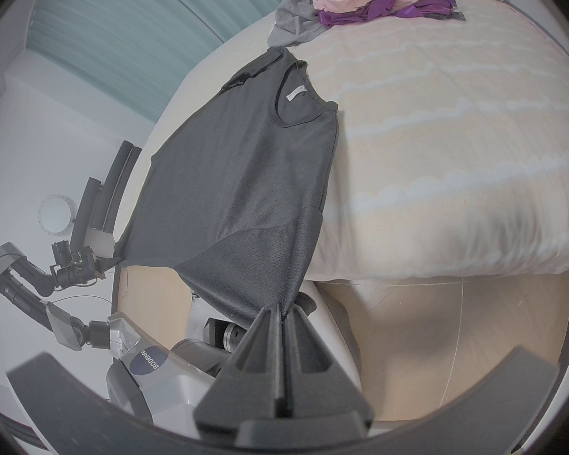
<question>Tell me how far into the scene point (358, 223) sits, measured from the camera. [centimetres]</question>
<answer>13.8</answer>
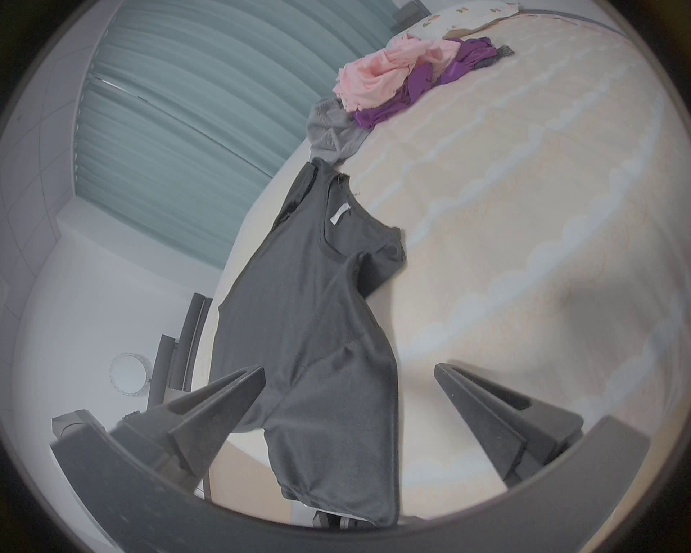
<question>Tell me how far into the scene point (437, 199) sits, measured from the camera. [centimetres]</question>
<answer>13.9</answer>
